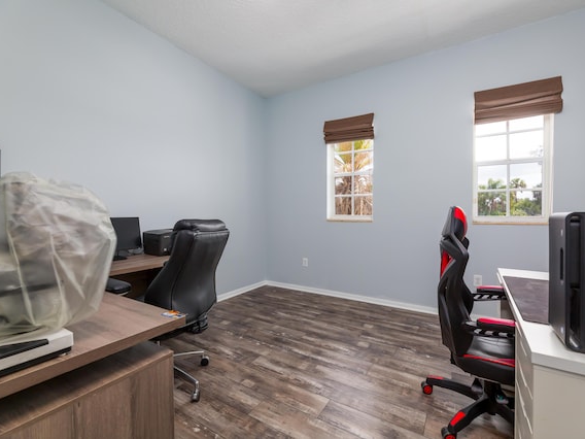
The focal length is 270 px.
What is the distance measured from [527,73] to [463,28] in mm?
761

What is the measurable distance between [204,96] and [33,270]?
318cm

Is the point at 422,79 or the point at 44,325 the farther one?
the point at 422,79

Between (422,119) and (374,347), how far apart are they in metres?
2.52

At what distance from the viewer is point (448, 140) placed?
289 centimetres

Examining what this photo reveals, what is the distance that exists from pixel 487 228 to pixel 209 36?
3540 millimetres

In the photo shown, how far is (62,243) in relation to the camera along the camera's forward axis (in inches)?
27.0

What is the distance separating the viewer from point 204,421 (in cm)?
151

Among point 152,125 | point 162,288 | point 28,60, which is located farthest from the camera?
point 152,125

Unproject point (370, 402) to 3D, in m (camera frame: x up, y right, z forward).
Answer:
(-1.13, 0.48, 1.63)

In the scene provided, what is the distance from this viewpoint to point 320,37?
2782mm

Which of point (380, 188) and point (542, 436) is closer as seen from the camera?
point (542, 436)

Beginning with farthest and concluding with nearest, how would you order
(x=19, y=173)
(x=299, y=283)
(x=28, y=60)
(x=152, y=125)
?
(x=299, y=283), (x=152, y=125), (x=28, y=60), (x=19, y=173)

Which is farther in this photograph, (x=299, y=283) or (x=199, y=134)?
(x=299, y=283)

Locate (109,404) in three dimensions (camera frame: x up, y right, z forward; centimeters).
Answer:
(-55, -54, 81)

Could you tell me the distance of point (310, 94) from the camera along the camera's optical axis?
3.85 meters

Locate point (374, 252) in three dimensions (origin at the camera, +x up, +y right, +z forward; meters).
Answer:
(-0.43, 1.06, 3.38)

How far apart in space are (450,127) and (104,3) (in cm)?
355

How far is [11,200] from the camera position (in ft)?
2.16

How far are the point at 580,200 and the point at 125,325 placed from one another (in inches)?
140

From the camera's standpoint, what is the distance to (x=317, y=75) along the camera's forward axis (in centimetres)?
357

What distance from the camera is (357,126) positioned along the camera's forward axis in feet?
11.1

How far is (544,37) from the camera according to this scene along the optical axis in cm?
244
